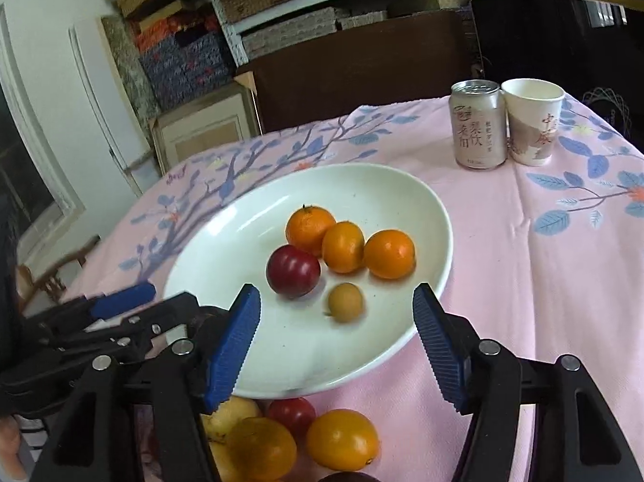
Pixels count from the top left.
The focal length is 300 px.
> need width of the small olive-brown round fruit at (345, 299)
25 mm
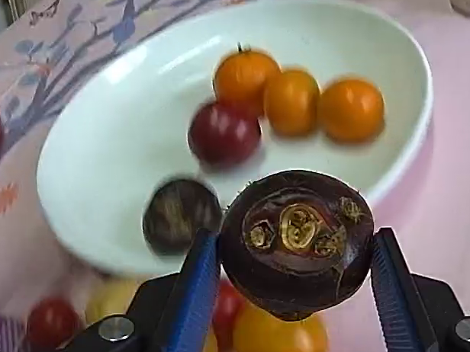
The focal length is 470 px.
> need width of the orange fruit at (351, 103)
36 mm
